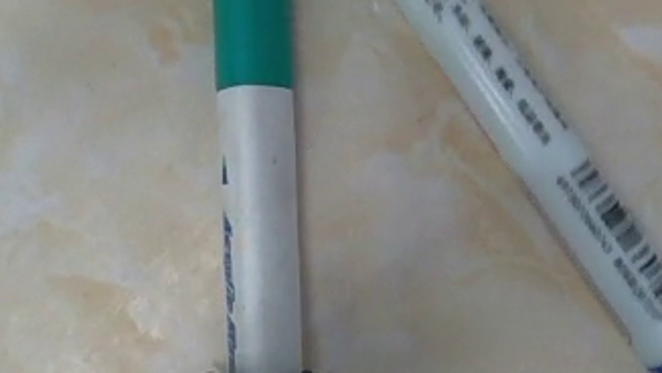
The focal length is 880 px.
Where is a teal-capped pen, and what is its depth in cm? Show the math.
Position in the image: (258, 169)
Endpoints: (227, 324), (302, 322)
Span in the image = √((302 - 227)² + (324 - 322)²) = 75 px
Physical span ≈ 1.2 cm
Depth = focal length × physical span / span in the image = 880 × 1.2 / 75 = 14.1 cm
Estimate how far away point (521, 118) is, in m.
0.135
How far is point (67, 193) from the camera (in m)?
0.153
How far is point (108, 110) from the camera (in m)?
0.151
